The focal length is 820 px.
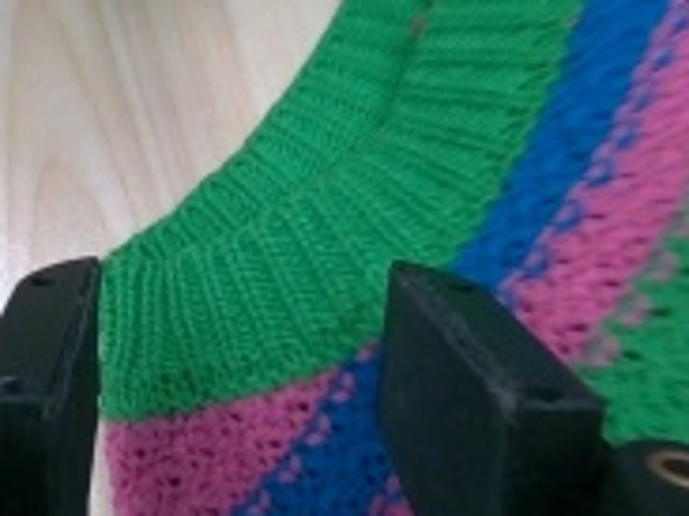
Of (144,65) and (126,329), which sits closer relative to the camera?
(126,329)

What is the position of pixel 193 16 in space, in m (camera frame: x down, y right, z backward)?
(-0.046, -0.029, -0.154)

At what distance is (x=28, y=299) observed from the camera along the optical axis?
0.277 ft

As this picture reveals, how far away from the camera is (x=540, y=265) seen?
12.4 cm

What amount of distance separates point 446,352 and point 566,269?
0.155ft

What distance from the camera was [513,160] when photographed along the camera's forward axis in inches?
5.22

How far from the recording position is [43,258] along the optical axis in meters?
0.14

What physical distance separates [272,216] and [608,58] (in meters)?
0.06

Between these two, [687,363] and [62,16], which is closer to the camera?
[687,363]

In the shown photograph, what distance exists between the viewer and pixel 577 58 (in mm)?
138

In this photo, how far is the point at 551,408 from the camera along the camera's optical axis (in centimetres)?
7.0

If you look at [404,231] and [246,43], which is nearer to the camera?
[404,231]

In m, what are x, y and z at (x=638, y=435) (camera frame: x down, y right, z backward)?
(0.021, 0.034, -0.108)

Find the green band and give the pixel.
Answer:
(306,246)

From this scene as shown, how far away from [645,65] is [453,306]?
6.8 cm

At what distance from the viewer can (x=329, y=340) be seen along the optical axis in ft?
0.36

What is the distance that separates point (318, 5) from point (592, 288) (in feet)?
0.23

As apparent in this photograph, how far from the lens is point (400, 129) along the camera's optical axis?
0.14 meters
